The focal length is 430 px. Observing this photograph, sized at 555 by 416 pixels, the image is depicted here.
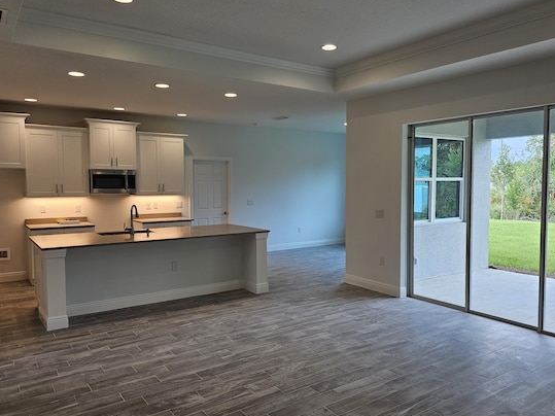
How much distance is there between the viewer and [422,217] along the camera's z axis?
18.4 ft

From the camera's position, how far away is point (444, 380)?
3227 mm

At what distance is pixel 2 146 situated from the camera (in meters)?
6.36

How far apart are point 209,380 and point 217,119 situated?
5788mm

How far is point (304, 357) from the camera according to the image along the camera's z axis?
370 centimetres

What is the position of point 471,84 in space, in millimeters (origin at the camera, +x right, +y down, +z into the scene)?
(2139, -1358, 4702)

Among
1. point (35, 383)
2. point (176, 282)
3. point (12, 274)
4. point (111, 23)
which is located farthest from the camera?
point (12, 274)

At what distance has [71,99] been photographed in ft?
20.6

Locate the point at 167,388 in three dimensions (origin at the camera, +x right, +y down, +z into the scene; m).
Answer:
(-0.80, 1.31, 3.19)

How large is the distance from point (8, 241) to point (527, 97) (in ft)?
23.9

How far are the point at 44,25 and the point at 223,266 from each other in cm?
345

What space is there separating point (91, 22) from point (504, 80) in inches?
160

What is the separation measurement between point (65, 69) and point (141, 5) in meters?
1.46

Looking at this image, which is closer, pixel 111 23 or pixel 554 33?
pixel 554 33

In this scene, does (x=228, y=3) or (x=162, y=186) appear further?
(x=162, y=186)

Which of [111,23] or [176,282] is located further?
[176,282]

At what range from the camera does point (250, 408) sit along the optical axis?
2.89 m

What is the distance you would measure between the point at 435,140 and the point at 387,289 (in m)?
2.05

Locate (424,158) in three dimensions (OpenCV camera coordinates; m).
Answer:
(1.92, -0.65, 5.56)

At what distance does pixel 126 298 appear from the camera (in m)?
5.27

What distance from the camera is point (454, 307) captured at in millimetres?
5080

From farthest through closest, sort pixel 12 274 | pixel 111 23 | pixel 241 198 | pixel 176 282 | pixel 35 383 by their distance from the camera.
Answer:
1. pixel 241 198
2. pixel 12 274
3. pixel 176 282
4. pixel 111 23
5. pixel 35 383

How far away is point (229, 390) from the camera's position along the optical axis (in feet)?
10.3
